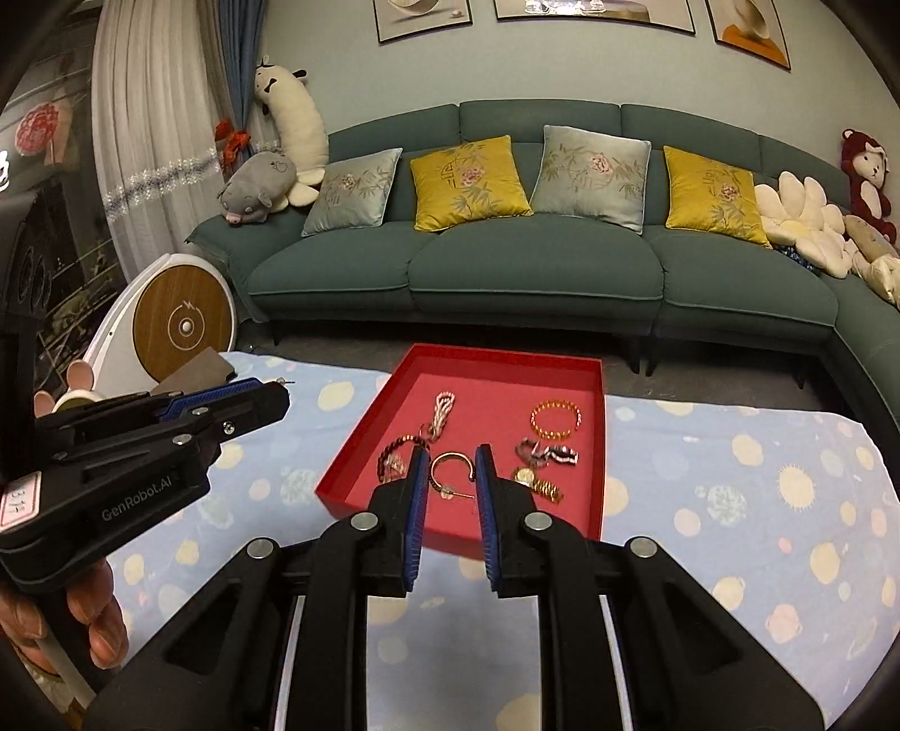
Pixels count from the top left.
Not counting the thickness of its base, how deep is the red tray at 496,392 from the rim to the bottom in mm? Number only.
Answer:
42
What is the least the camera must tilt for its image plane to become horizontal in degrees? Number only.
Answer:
54
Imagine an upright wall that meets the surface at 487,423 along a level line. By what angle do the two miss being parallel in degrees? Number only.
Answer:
88
